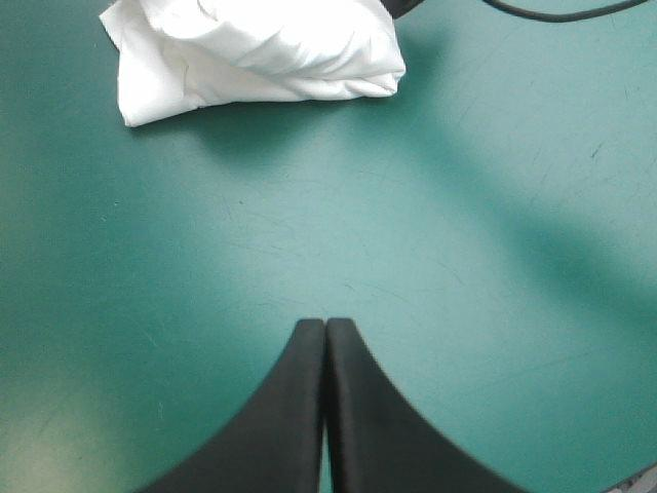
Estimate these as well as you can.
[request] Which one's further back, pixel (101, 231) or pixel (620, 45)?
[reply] pixel (620, 45)
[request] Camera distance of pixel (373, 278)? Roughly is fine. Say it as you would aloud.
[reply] fifteen inches
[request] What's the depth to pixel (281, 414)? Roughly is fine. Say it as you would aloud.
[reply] three inches
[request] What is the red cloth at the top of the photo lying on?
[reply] The cloth is white, not red; it's on a green surface.
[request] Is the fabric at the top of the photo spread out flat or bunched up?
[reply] It is bunched up and wrinkled.
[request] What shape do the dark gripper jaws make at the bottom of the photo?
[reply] Together they form a triangle that narrows toward the top.
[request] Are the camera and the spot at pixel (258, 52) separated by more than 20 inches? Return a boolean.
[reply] false
